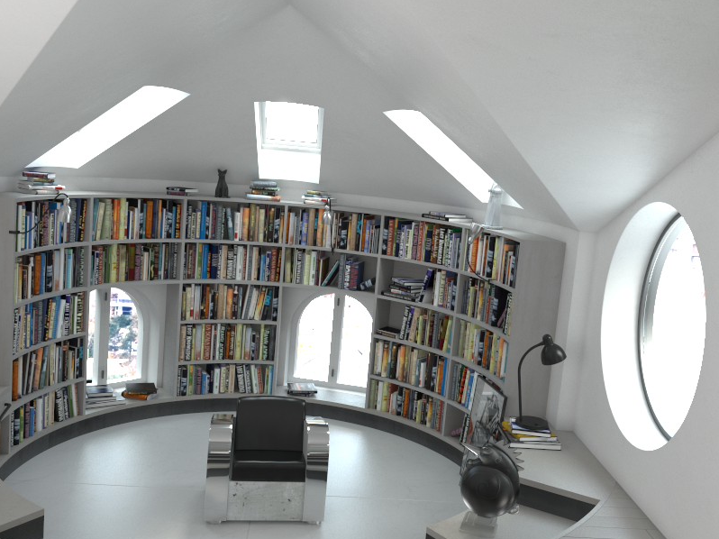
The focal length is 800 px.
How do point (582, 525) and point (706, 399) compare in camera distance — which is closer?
point (706, 399)

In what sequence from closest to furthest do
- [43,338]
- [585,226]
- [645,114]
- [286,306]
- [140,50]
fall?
[645,114] < [140,50] < [585,226] < [43,338] < [286,306]

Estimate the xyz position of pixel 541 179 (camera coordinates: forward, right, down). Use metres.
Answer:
(4.74, 1.09, -0.54)

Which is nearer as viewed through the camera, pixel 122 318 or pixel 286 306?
pixel 286 306

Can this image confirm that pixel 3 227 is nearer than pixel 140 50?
No

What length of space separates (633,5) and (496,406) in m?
3.75

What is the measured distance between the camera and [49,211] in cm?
633

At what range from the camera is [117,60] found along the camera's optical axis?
15.0ft

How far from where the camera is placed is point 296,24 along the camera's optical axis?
18.7 feet

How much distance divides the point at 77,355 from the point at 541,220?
399 cm

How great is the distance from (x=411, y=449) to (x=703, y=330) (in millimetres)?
14718

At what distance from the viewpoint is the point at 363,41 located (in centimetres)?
473

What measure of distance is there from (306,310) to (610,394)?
85.8ft

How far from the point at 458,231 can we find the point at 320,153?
162cm

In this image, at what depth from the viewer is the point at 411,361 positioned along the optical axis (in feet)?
24.1

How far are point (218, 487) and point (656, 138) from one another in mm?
3556

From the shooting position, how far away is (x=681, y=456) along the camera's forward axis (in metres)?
4.14

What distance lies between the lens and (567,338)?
18.9ft

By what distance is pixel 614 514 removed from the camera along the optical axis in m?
4.50

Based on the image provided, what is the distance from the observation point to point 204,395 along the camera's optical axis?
25.2 ft

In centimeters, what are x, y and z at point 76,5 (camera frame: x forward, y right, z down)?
(328, -115, -107)

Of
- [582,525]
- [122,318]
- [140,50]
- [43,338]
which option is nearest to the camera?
[582,525]

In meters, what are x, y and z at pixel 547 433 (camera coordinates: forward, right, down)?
(5.46, 1.29, 1.12)
